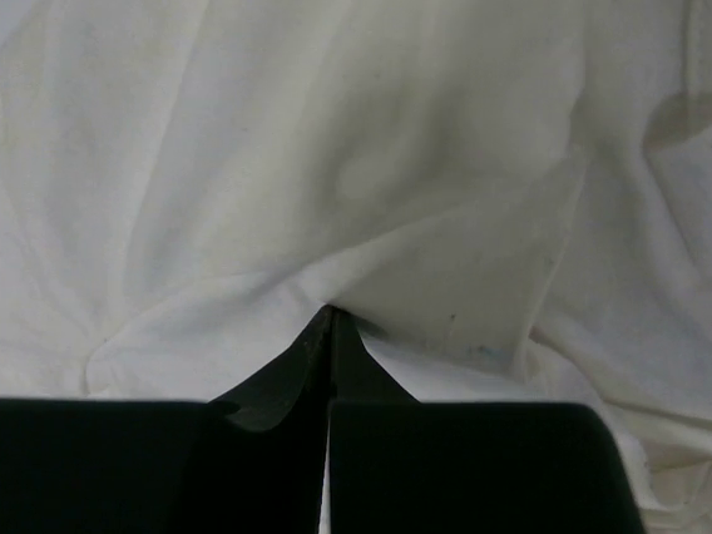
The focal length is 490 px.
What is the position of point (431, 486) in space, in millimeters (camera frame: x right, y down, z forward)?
(5, 14, 31)

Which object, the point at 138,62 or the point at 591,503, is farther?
the point at 138,62

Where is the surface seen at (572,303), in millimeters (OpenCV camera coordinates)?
(53, 9, 120)

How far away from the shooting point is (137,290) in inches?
6.67

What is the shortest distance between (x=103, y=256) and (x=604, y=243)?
15.5 cm

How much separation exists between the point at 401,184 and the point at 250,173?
0.04m

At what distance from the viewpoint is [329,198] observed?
0.13 metres

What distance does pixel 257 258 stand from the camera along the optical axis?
14.2cm

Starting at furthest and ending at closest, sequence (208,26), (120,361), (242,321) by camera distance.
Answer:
(120,361) > (242,321) > (208,26)

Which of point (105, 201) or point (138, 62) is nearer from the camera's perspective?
point (138, 62)

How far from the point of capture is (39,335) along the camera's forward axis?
0.20 meters

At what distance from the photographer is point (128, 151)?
0.14 m

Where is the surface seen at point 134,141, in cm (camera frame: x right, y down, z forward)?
(-6.3, -3.6, 13.9)

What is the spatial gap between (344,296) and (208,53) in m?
0.07

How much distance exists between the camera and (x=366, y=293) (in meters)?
0.13

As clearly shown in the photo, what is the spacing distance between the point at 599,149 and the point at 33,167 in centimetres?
16.2

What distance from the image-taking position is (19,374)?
21.8 cm

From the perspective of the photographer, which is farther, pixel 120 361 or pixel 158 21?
pixel 120 361

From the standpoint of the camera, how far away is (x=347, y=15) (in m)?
0.10

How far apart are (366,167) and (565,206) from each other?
0.152 feet

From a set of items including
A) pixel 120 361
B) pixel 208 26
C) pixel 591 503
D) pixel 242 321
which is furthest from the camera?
pixel 120 361

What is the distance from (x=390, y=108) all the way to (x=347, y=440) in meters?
0.09

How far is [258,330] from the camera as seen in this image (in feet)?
0.52
